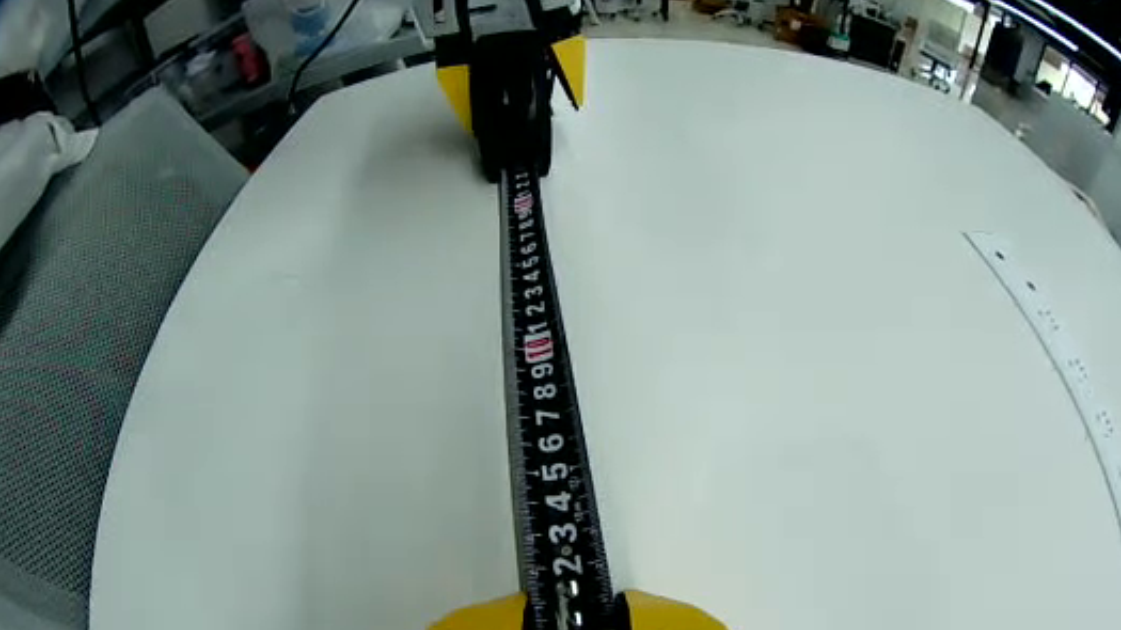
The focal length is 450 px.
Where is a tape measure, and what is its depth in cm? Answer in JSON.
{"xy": [562, 560], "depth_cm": 12.1}
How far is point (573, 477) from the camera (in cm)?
13.5
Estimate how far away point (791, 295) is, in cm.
19.2
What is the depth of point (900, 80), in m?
0.483
